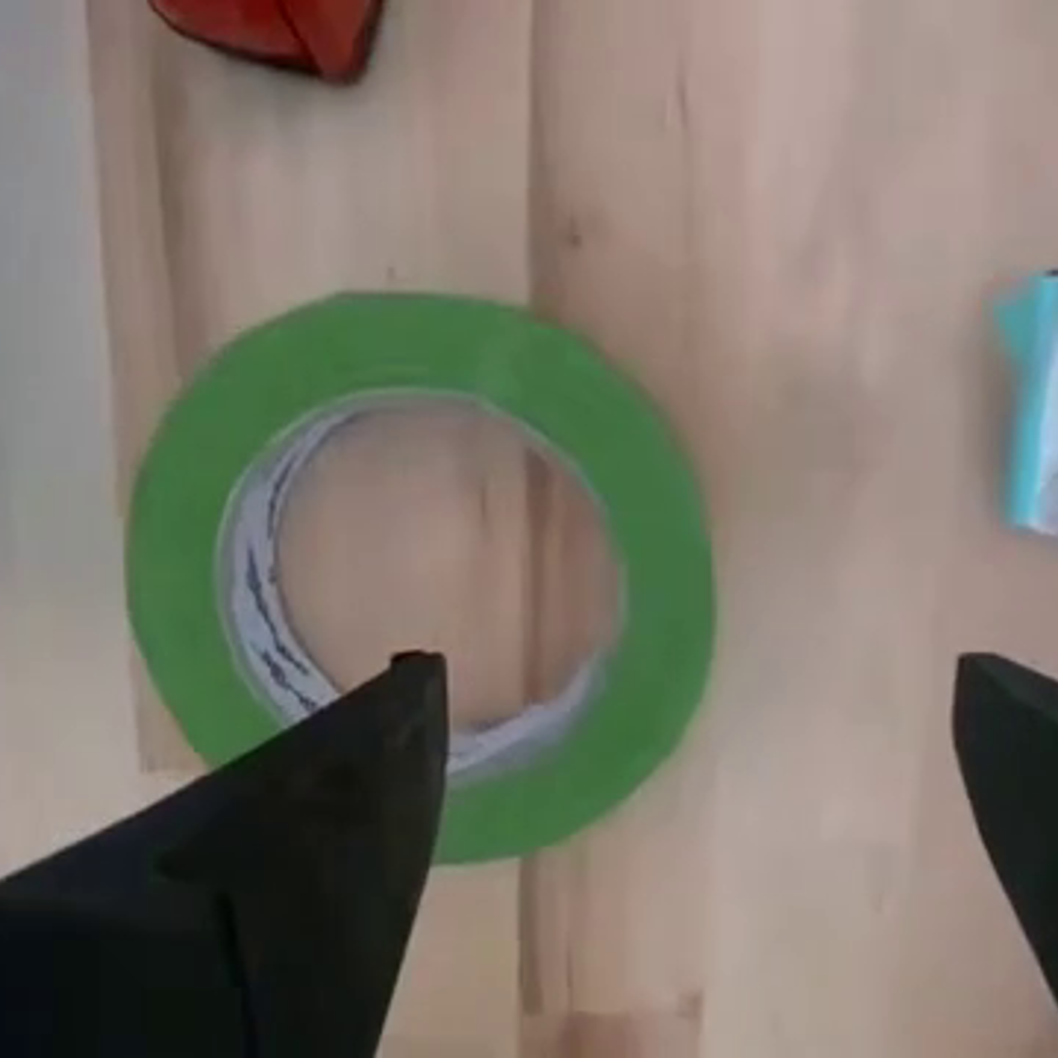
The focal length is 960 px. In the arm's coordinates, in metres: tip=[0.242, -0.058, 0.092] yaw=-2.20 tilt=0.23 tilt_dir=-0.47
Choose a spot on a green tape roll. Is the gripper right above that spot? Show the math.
Green tape roll: pixel (421, 574)
Going straight down, the gripper lands at: (693, 584)
Error right in the image ~ -0.060 m
Error up in the image ~ -0.001 m
Image right, in the arm's axes = (cos(yaw), sin(yaw)) = (cos(-2.20), sin(-2.20)) = (-0.589, -0.808)
Image up, in the arm's axes = (-sin(yaw), cos(yaw)) = (0.808, -0.589)
Move = error right * image right + error up * image up = -0.060 * (-0.589, -0.808) + (-0.001) * (0.808, -0.589) = (0.035, 0.049) m
Goal = tip + move = (0.242, -0.058) + (0.035, 0.049) = (0.277, -0.009) m
Length of the move = sqrt(0.035**2 + 0.049**2) = 0.060 m
Lined up (within 0.02 m)? 0.060 >= 0.02, so no
